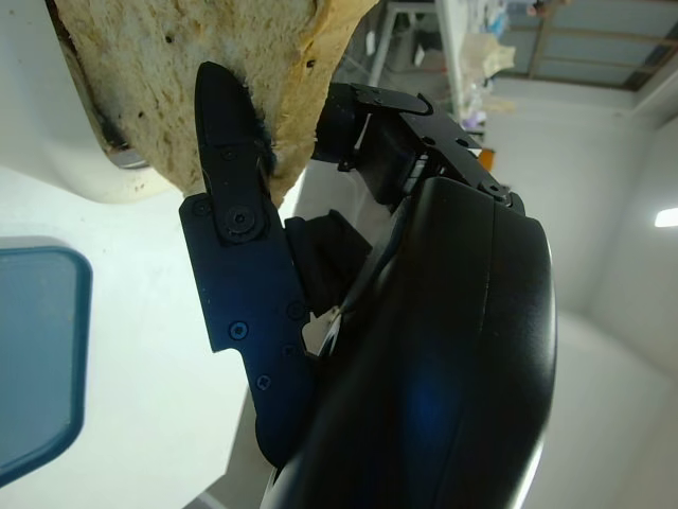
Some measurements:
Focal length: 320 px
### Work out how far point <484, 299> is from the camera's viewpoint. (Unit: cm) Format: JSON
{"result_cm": 6.0}

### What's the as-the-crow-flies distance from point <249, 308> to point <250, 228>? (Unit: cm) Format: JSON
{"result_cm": 1.8}

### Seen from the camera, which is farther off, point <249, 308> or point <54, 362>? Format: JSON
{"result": "point <54, 362>"}

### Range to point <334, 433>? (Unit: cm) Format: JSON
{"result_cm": 5.5}

